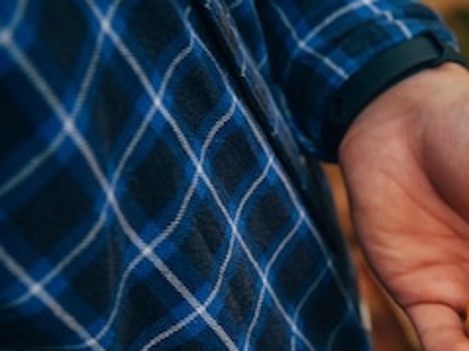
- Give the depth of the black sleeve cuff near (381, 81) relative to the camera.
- approx. 794 mm
